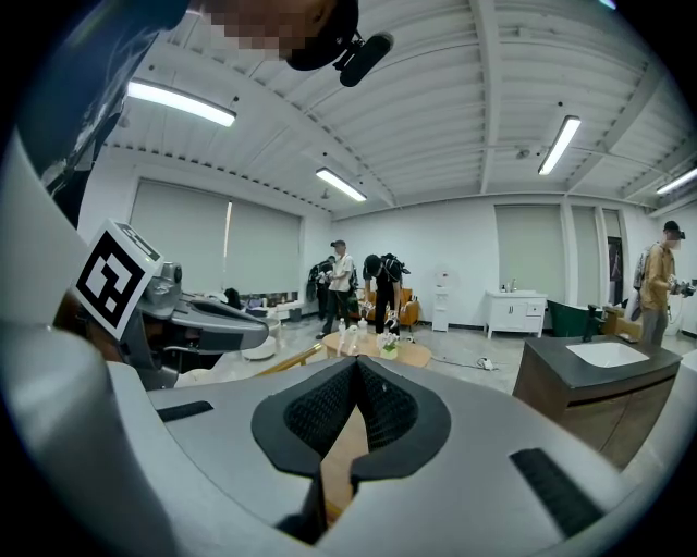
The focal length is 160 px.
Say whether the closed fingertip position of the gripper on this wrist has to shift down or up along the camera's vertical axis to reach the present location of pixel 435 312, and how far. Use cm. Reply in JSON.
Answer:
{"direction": "down", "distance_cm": 60.8}

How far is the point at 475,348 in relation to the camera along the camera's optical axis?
1.98 metres

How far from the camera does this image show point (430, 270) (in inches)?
127.61

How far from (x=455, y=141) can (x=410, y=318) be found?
116.93 inches

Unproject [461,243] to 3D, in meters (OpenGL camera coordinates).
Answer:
(2.054, 0.685, -2.897)

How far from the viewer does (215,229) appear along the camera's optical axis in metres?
2.43

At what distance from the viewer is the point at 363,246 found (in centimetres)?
410.8

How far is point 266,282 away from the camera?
3.31 meters

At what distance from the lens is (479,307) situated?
2699mm

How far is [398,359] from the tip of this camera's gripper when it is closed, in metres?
1.18

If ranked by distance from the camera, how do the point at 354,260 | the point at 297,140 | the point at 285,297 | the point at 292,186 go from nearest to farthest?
the point at 297,140
the point at 292,186
the point at 285,297
the point at 354,260

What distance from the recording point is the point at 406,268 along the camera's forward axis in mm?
3518

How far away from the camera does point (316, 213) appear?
409.6cm

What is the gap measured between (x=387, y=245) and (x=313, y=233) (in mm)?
1884

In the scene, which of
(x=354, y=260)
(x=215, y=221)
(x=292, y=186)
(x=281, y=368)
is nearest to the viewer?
(x=281, y=368)

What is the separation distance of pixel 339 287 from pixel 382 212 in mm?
2312

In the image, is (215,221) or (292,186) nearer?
(215,221)

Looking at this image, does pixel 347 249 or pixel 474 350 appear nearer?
pixel 474 350

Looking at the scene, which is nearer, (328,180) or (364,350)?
(364,350)

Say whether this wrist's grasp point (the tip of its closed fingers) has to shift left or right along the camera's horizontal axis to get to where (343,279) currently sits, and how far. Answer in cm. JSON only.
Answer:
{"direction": "left", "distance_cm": 20.0}

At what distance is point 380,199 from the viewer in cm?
368.5

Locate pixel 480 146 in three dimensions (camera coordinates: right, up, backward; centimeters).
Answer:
(168.3, 179.0, -155.1)

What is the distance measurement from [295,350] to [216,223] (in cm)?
270.5

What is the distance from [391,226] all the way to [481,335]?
2913mm

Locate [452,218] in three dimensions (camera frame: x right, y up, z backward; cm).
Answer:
(194.3, 121.6, -297.0)

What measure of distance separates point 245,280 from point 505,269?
16.684 ft

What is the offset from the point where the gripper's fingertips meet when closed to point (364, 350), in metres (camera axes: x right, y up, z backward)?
(0.069, -0.541, -1.166)
